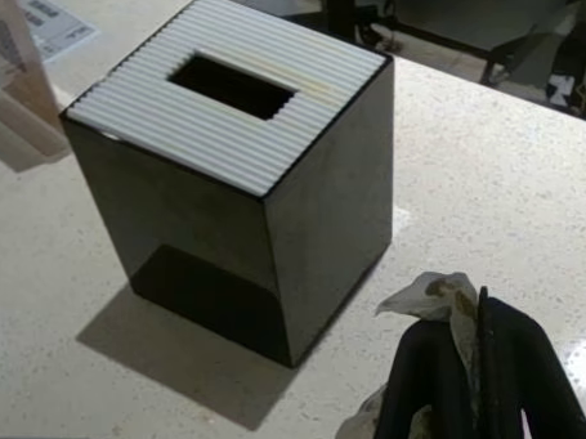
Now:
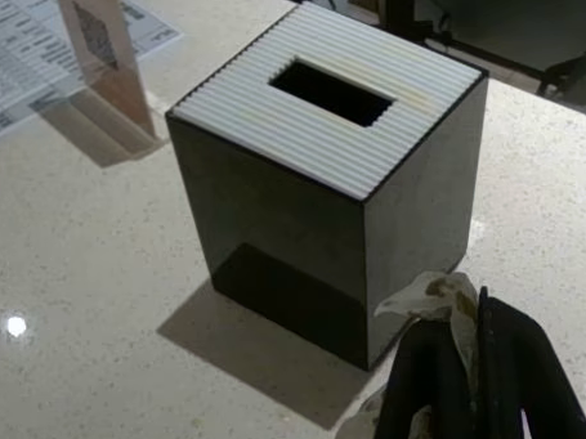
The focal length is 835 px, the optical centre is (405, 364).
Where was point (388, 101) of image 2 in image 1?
[289, 92]
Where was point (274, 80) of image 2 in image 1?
[173, 75]
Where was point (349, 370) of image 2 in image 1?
[274, 368]
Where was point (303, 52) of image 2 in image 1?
[203, 45]
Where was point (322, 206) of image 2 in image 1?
[223, 203]
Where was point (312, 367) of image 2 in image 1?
[235, 367]
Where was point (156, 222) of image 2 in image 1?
[74, 225]
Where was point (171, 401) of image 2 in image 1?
[92, 409]
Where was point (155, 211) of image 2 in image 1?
[72, 215]
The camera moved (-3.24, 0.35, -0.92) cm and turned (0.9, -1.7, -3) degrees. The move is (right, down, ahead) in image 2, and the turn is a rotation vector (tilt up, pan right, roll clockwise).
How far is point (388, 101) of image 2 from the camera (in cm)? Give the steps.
Same point in image 1: (289, 92)
Lens distortion: small
Corrected for the turn = (289, 92) rotated by (-0.9, 1.7, 3) degrees = (329, 102)
Parallax in x = 329 - 388 = -59 px
Pixels from centre = 329 - 405 = -76 px
Depth = (focal length × move right - pixels from centre × move ahead) / parallax = (835 × (-3.24) - (-76) × (-0.92)) / (-59) = (-2705.4 - 69.92) / (-59) = -2775.32 / (-59) = 47.0 cm
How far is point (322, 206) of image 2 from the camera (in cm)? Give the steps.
Same point in image 1: (223, 203)
Lens distortion: small
Corrected for the turn = (223, 203) rotated by (-0.9, 1.7, 3) degrees = (258, 209)
Parallax in x = 258 - 322 = -64 px
Pixels from centre = 258 - 405 = -147 px
Depth = (focal length × move right - pixels from centre × move ahead) / parallax = (835 × (-3.24) - (-147) × (-0.92)) / (-64) = (-2705.4 - 135.24) / (-64) = -2840.64 / (-64) = 44.4 cm
